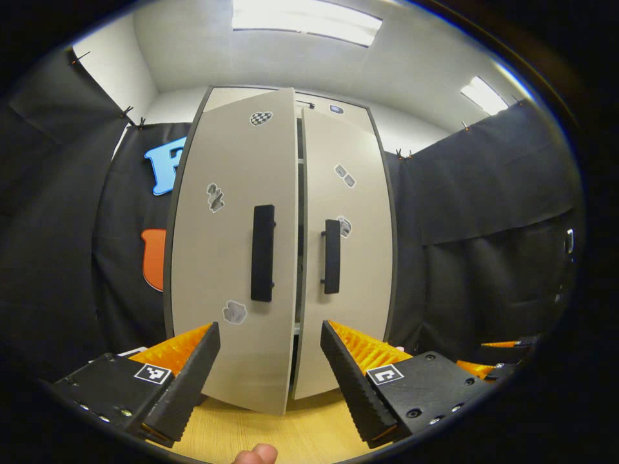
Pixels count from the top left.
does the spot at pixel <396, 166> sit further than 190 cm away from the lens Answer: Nope.
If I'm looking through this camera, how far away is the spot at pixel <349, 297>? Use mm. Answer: 364 mm.
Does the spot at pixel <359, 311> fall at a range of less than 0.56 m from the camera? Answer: Yep.
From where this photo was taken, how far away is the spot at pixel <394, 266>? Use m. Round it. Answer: 0.44 m.
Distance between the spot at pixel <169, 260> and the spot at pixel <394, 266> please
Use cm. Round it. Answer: 48 cm.
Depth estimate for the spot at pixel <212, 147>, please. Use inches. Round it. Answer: 14 in.
